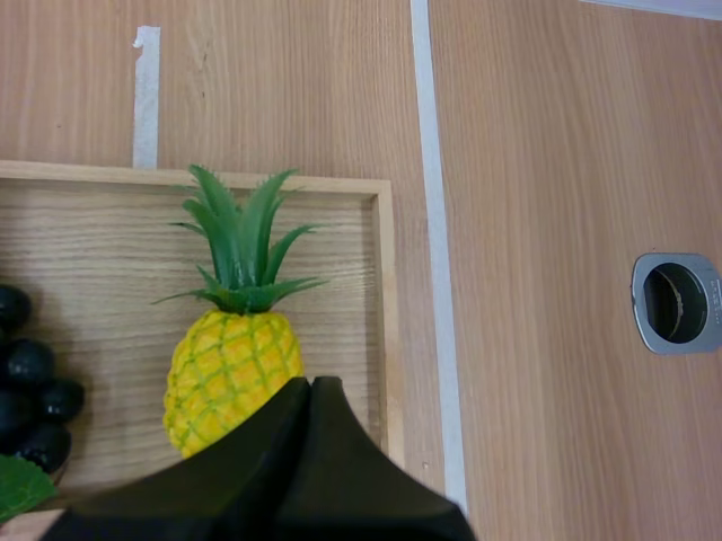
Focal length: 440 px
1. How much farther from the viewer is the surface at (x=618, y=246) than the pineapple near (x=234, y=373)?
~12.6 cm
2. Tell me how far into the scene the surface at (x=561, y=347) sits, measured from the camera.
~27.4 cm
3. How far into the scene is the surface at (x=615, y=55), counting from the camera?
~31.7 cm
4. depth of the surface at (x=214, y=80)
~24.9 cm
